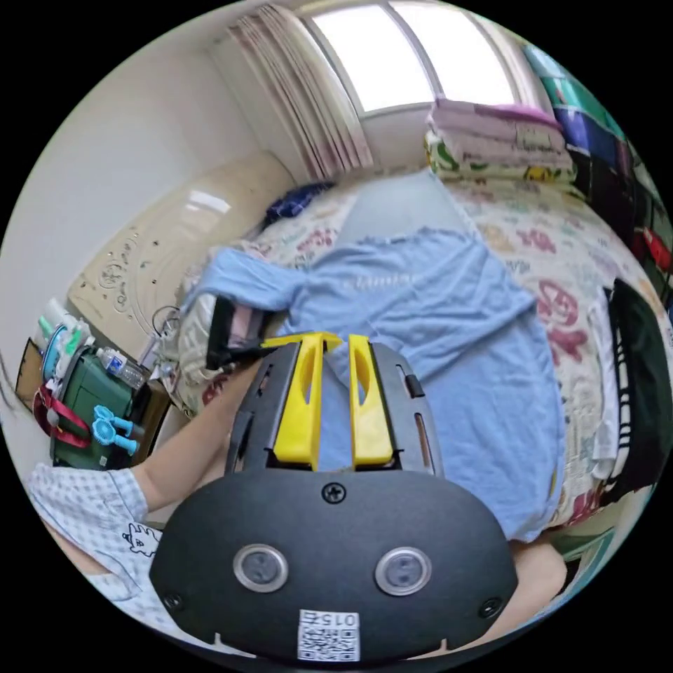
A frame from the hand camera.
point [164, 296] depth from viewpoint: 99.1 cm.
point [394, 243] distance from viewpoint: 62.6 cm.
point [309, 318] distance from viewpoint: 56.1 cm.
